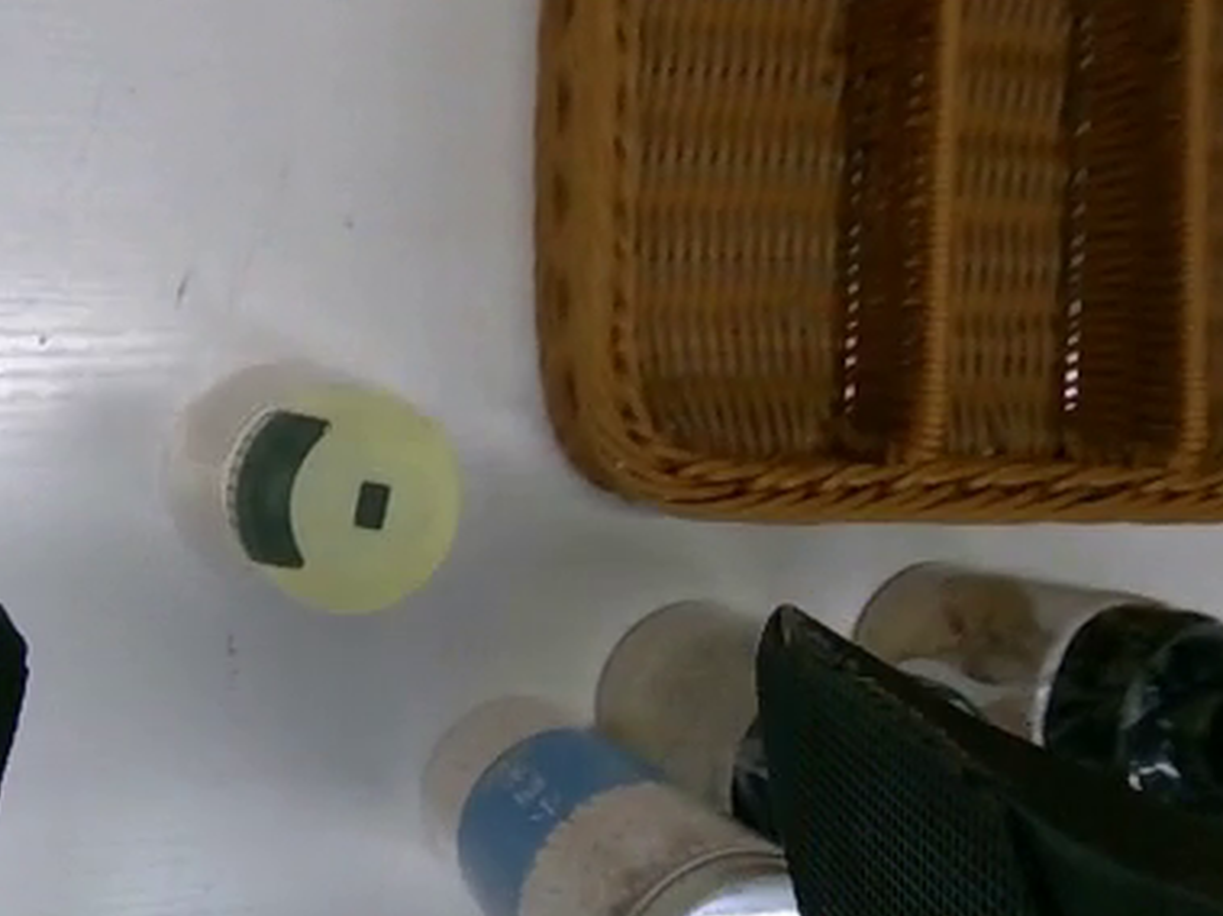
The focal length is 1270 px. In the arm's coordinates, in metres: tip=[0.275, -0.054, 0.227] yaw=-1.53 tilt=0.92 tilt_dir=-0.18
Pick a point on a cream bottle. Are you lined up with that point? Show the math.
Cream bottle: at (321, 491)
Going straight down, the gripper lands at: (254, 563)
Gap right in the image ≈ 0.013 m
Gap up in the image ≈ 0.014 m
Image right, in the arm's axes = (cos(yaw), sin(yaw)) = (cos(-1.53), sin(-1.53)) = (0.041, -0.999)
Image up, in the arm's axes = (-sin(yaw), cos(yaw)) = (0.999, 0.041)
Move = gap right × image right + gap up × image up = 0.013 × (0.041, -0.999) + 0.014 × (0.999, 0.041) = (0.015, -0.012) m
Goal = tip + move = (0.275, -0.054) + (0.015, -0.012) = (0.290, -0.066) m
Length of the move = √(0.015² + (-0.012)²) = 0.019 m
Lined up (within 0.02 m)? 0.019 < 0.02, so yes
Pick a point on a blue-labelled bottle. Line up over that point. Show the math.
Blue-labelled bottle: at (643, 904)
Going straight down, the gripper lands at: (254, 563)
Gap right in the image ≈ 0.073 m
Gap up in the image ≈ -0.067 m
Image right, in the arm's axes = (cos(yaw), sin(yaw)) = (cos(-1.53), sin(-1.53)) = (0.041, -0.999)
Image up, in the arm's axes = (-sin(yaw), cos(yaw)) = (0.999, 0.041)
Move = gap right × image right + gap up × image up = 0.073 × (0.041, -0.999) + (-0.067) × (0.999, 0.041) = (-0.064, -0.076) m
Goal = tip + move = (0.275, -0.054) + (-0.064, -0.076) = (0.211, -0.130) m
Length of the move = √((-0.064)² + (-0.076)²) = 0.099 m
Lined up before moving (within 0.02 m)? 0.099 ≥ 0.02, so no
